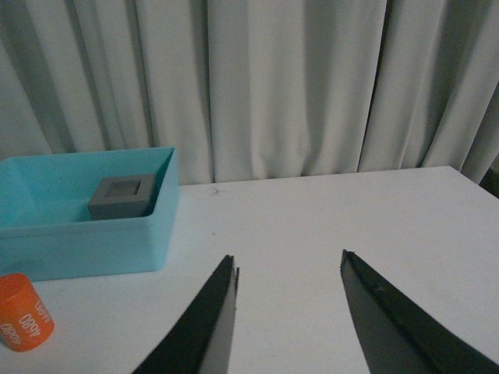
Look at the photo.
the square-recess cube at column 125, row 196 lateral side vs the fingertips = left
the small orange cylinder left or right of hand = left
TCP lateral offset to the box at column 110, row 249 = 20.2 centimeters left
gripper advance needed to reach the box at column 110, row 249 = 25.3 centimeters
wrist frame vert delta from the gripper axis to the small orange cylinder = 23.2 centimeters down
forward reach from fingertips to the square-recess cube at column 125, row 196 = 34.0 centimeters
the small orange cylinder approach-axis distance ahead of gripper = 14.7 centimeters
